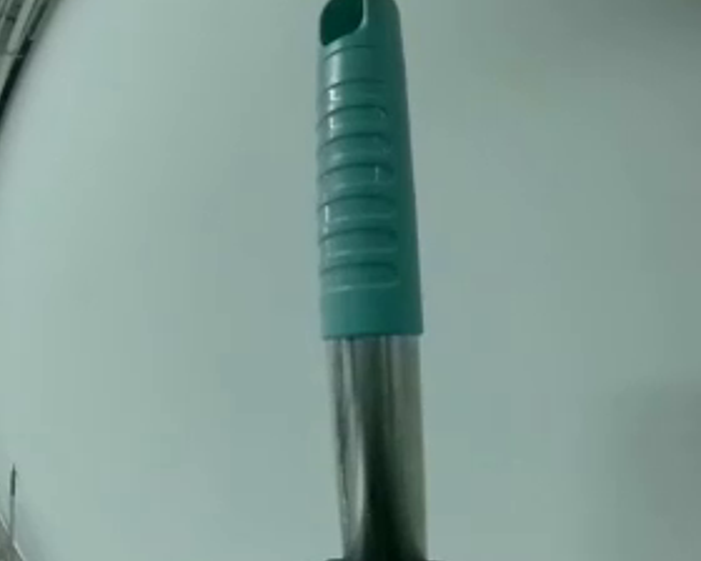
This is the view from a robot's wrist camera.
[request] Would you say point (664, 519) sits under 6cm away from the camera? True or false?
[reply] False
